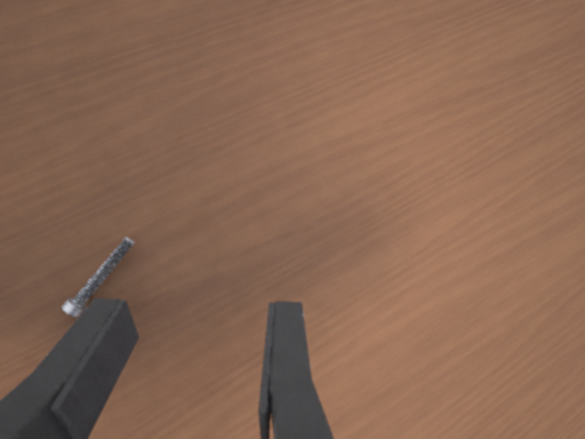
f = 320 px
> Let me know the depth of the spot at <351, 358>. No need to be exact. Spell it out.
One hundred twenty-eight millimetres
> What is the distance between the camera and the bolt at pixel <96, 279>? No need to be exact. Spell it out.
One hundred five millimetres
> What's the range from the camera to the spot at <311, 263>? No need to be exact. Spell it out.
One hundred twenty-seven millimetres
